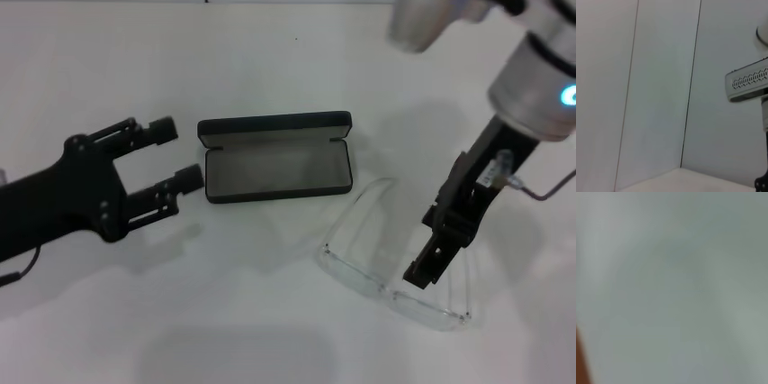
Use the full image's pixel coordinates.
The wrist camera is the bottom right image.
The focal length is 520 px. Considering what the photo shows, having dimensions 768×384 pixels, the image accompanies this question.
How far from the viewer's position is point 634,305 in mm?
373

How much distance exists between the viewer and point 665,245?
379mm

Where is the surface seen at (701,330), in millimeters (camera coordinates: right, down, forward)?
(19, 28, 348)

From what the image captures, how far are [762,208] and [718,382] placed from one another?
0.12 metres

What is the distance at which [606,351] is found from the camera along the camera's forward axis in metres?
0.37

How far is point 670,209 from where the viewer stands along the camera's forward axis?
1.268 feet

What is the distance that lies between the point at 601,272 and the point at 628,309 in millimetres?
38

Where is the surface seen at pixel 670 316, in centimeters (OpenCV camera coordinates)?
(-0.1, 1.9, 36.0)

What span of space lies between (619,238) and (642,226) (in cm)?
2.0

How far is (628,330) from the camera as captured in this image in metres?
0.37

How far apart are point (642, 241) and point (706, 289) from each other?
0.07m

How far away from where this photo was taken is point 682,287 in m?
0.36

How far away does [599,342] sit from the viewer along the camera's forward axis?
1.230 ft

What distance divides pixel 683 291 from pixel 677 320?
21 millimetres

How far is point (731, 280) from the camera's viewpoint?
1.149 feet

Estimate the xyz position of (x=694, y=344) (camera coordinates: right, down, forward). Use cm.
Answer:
(1.5, 3.8, 34.6)

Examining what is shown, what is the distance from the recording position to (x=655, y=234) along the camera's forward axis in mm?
385

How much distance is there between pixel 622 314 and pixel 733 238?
9.5cm
